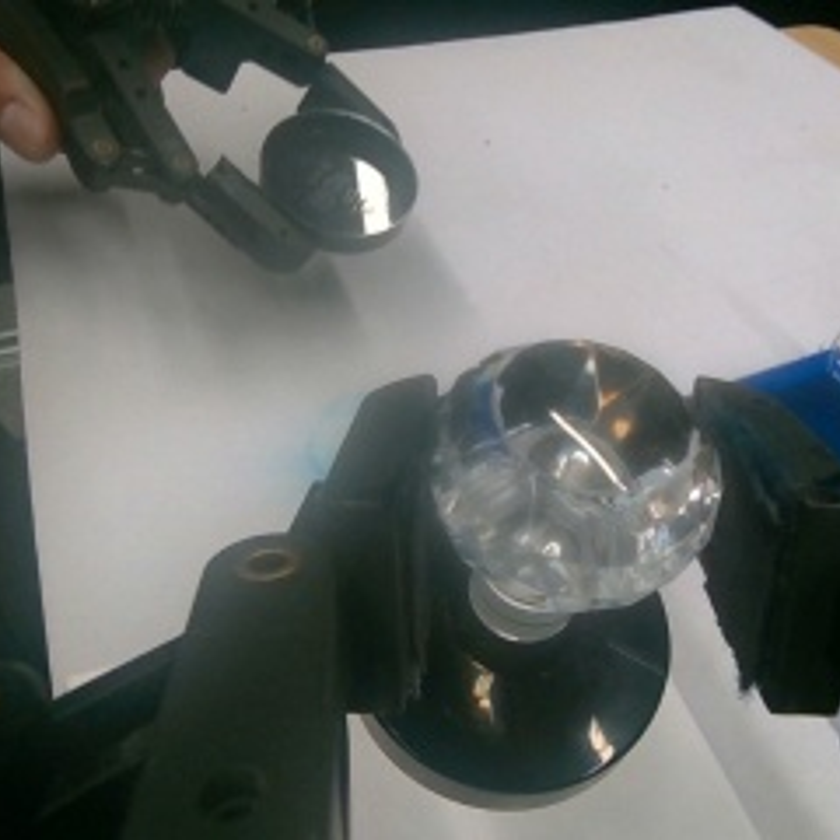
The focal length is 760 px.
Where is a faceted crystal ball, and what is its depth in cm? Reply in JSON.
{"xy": [572, 463], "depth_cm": 8.1}
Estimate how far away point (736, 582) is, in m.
0.09
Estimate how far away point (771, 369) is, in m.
0.27
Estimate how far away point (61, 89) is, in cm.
21.6
